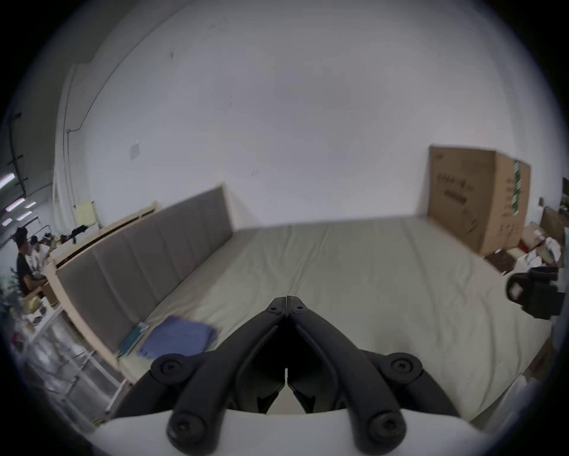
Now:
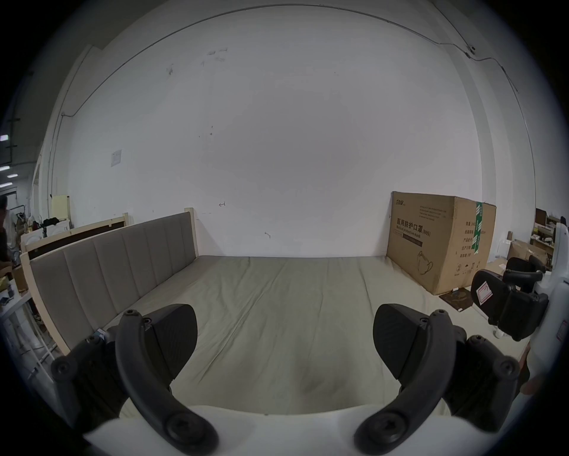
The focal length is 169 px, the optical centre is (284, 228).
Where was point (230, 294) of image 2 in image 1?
[277, 264]
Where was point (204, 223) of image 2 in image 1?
[238, 196]
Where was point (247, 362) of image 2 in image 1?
hidden
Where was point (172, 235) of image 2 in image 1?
[207, 213]
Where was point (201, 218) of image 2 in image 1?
[235, 191]
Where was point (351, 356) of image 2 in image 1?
[412, 320]
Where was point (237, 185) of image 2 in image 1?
[267, 152]
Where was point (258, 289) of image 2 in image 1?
[305, 256]
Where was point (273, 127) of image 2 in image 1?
[295, 88]
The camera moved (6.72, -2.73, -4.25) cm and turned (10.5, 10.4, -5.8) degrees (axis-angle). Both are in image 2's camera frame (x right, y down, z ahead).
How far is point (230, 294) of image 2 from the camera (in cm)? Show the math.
Match in image 1: (277, 264)
Lens distortion: small
Without the rotation = (277, 264) rotated by (-10.5, -10.4, 5.8) degrees = (239, 297)
Parallax in x = 239 − 230 = 9 px, too small to triangulate
Estimated depth ≈ 72.6 cm
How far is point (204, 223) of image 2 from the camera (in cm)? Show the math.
Match in image 1: (238, 196)
Lens distortion: too large to triangulate
Estimated depth ≈ 120.2 cm
